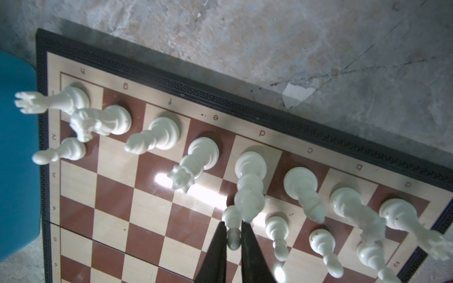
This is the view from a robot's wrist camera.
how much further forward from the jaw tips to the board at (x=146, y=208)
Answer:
27 mm
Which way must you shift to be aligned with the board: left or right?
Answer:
Left
